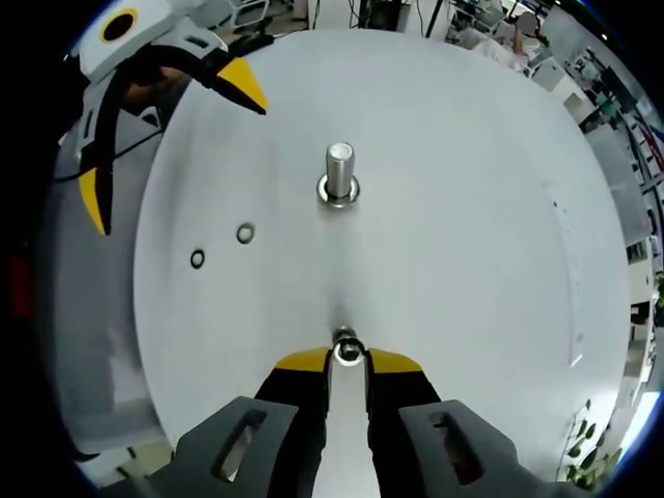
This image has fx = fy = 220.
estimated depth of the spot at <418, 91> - 24 cm
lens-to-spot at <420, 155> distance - 21 cm
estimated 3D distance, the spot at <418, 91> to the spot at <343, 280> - 28 cm
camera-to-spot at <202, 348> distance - 16 cm
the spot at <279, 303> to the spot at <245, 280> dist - 4 cm
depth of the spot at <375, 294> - 18 cm
